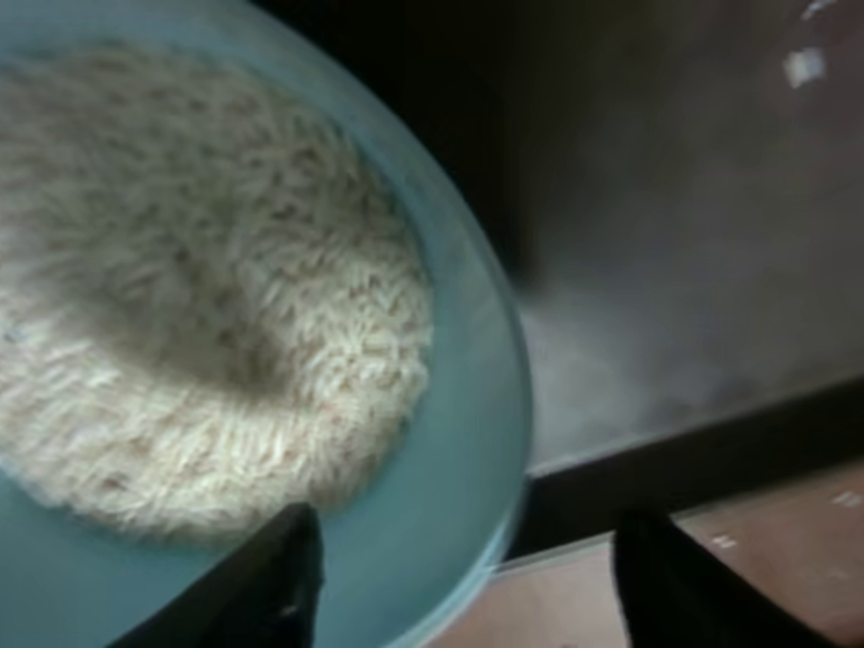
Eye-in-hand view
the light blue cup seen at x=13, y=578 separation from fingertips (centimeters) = 8.4
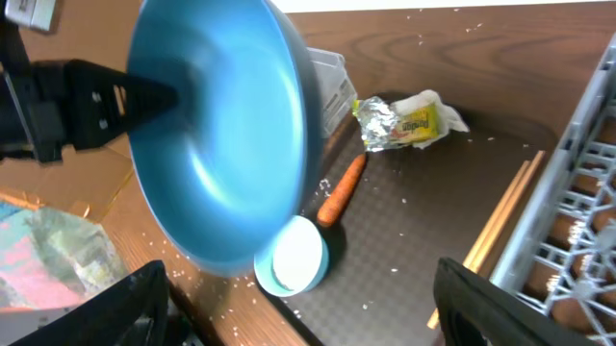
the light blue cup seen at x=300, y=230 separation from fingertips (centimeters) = 40.6
